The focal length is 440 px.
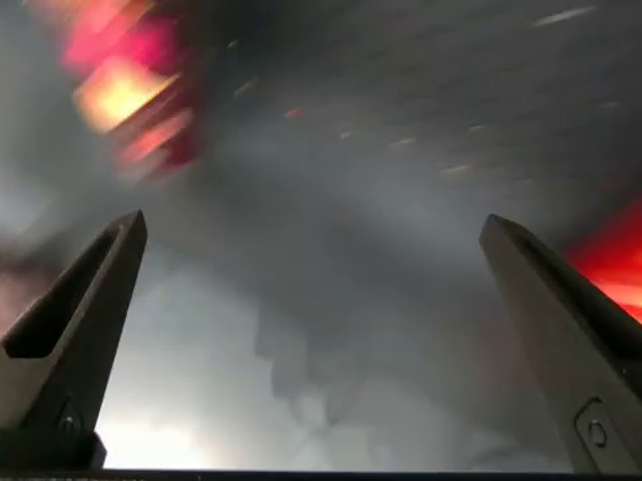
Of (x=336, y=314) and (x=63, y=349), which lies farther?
(x=336, y=314)

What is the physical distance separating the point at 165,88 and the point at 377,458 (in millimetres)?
280

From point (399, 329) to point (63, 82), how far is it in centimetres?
38.6

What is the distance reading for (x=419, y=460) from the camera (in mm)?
289

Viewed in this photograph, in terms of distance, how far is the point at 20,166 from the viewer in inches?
13.99

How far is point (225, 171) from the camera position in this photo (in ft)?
1.224

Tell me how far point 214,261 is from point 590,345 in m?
0.285

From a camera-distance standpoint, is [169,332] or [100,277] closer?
[100,277]

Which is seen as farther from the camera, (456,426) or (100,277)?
(456,426)

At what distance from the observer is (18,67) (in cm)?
40.6

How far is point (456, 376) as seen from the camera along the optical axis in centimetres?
31.6

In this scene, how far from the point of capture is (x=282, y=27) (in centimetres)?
29.4

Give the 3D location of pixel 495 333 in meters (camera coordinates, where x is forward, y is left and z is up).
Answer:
(0.333, -0.129, -0.069)

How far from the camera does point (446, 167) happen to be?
13.25 inches

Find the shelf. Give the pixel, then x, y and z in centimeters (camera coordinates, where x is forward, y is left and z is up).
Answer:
(314, 348), at (31.4, 0.5, -7.8)

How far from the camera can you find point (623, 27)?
8.73 inches

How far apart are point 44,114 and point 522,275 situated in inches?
16.89

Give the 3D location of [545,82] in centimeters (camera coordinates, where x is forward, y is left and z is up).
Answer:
(25.8, -12.7, 9.1)
